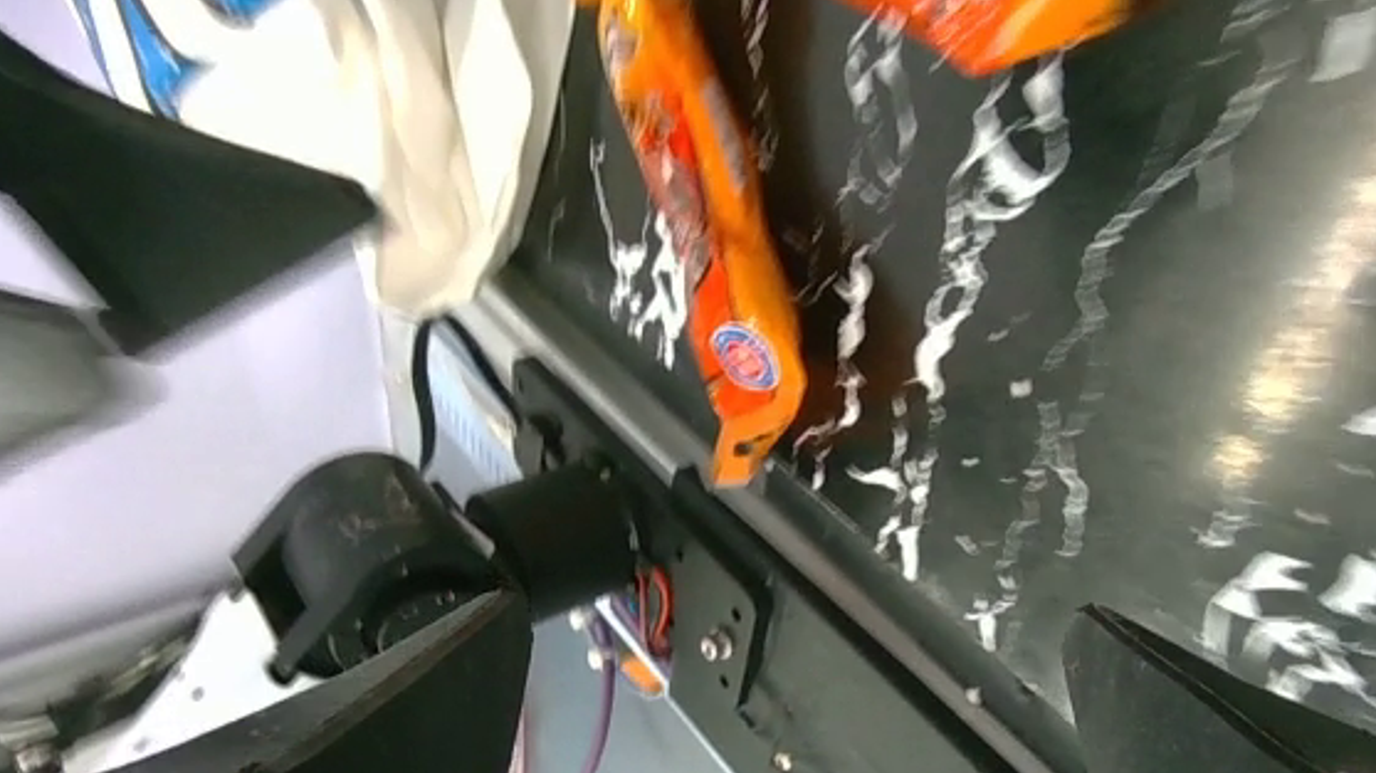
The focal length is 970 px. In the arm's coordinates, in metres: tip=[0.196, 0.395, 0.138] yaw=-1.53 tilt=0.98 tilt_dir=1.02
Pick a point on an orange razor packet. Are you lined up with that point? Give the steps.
Orange razor packet: at (692, 149)
Going straight down, the gripper lands at: (1207, 451)
Error right in the picture ≈ -0.164 m
Error up in the picture ≈ 0.062 m
Picture right, in the arm's axes = (cos(yaw), sin(yaw)) = (cos(-1.53), sin(-1.53)) = (0.041, -0.999)
Picture up, in the arm's axes = (-sin(yaw), cos(yaw)) = (0.999, 0.041)
Move = error right × picture right + error up × picture up = -0.164 × (0.041, -0.999) + 0.062 × (0.999, 0.041) = (0.055, 0.166) m
New position = tip + move = (0.196, 0.395) + (0.055, 0.166) = (0.251, 0.561) m
Length of the move = √(0.055² + 0.166²) = 0.175 m
Lined up (within 0.02 m)? 0.175 ≥ 0.02, so no
